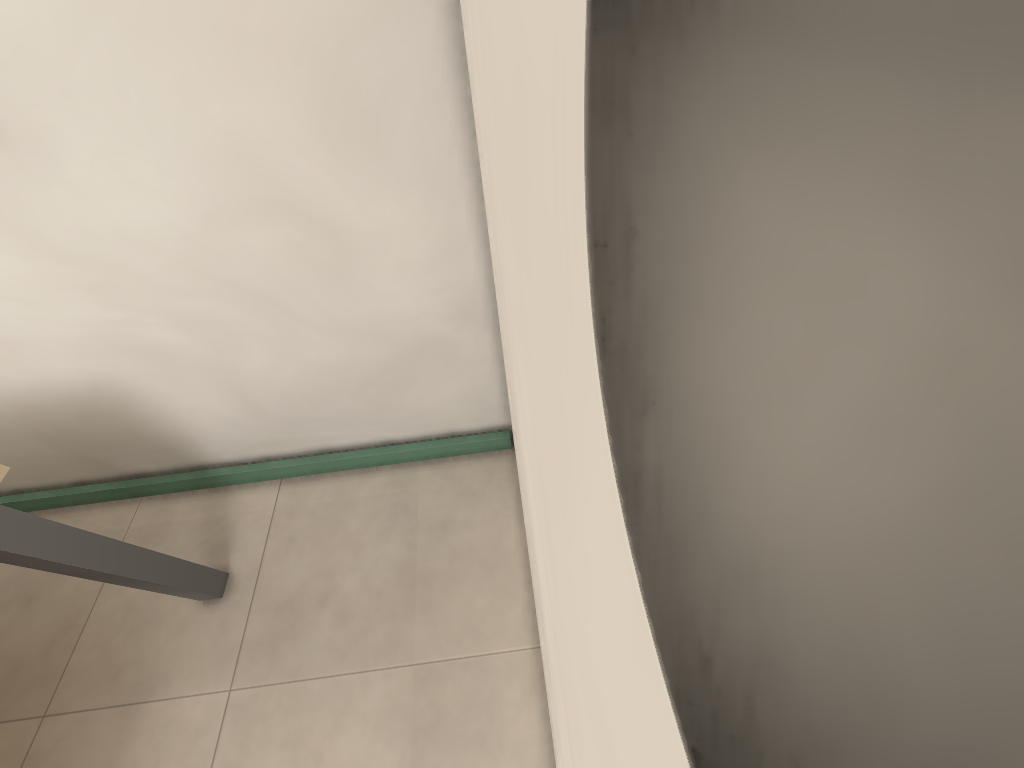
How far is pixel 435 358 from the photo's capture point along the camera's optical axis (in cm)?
105.1

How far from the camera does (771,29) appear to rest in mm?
70

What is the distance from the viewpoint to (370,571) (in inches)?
48.12

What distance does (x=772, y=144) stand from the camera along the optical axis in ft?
0.239

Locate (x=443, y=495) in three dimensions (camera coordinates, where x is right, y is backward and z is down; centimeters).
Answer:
(-23.5, -135.0, 38.3)

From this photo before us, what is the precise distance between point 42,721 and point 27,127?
1.476 meters

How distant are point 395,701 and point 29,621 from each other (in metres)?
1.181

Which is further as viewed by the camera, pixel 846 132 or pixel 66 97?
pixel 66 97

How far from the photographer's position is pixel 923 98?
4.8cm

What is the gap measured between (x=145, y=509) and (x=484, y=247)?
1547mm

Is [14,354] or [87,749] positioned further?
[87,749]

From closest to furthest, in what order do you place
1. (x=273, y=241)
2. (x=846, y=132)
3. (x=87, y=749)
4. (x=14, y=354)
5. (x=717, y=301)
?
1. (x=846, y=132)
2. (x=717, y=301)
3. (x=273, y=241)
4. (x=14, y=354)
5. (x=87, y=749)

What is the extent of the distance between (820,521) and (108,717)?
5.670 feet

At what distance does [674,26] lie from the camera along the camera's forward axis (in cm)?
10.1

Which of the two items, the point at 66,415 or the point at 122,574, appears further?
the point at 66,415

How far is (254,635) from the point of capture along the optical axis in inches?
44.89

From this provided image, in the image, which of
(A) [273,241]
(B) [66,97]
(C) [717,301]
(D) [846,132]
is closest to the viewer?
(D) [846,132]

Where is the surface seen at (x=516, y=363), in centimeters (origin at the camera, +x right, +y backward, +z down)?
(0.2, -13.3, -0.7)

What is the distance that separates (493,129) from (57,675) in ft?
6.107

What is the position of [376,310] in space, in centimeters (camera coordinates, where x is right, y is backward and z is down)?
(-30.8, -89.5, -16.7)

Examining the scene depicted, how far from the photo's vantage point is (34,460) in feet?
4.020

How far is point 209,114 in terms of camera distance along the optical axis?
1.859 ft

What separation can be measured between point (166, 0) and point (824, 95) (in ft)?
2.446
